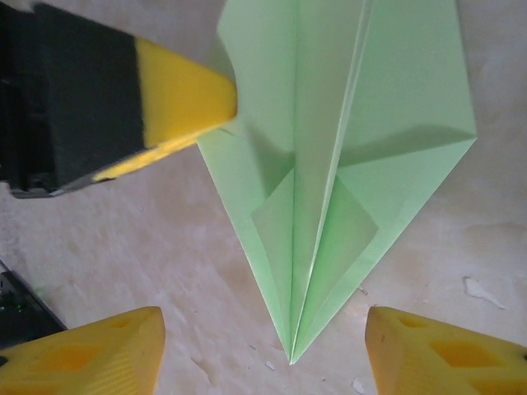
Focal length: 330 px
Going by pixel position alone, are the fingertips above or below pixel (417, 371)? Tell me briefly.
The fingertips appear above pixel (417, 371) in the camera image.

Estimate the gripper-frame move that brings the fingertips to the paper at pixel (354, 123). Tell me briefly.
3.9 centimeters right, 4.2 centimeters up and 7.2 centimeters forward, gripper frame.

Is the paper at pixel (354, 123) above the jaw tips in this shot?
Yes.

